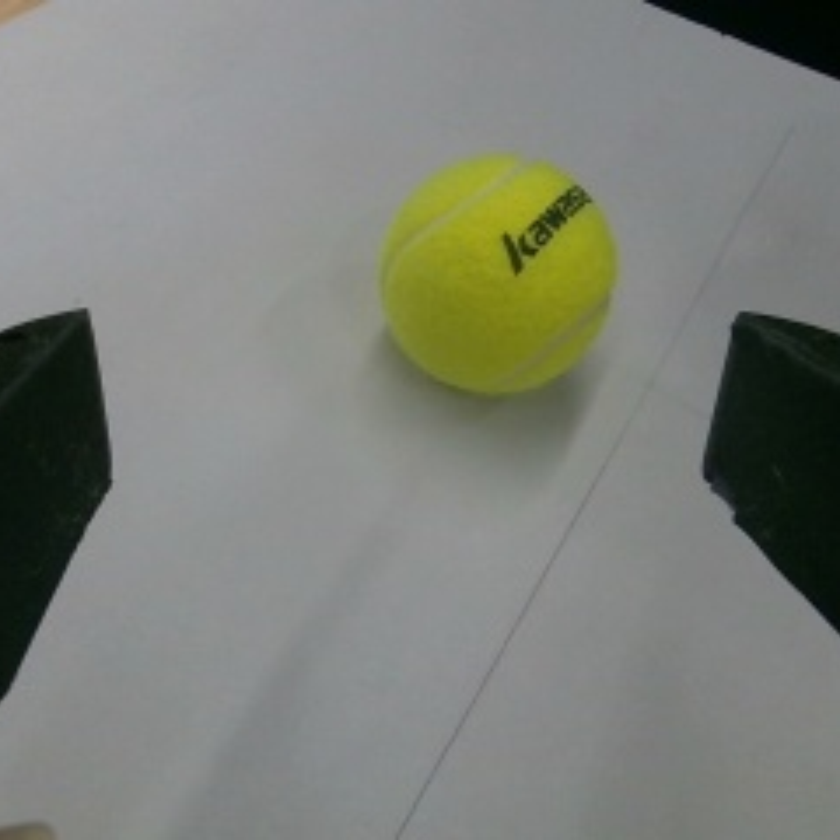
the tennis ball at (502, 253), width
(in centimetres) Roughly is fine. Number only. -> 6
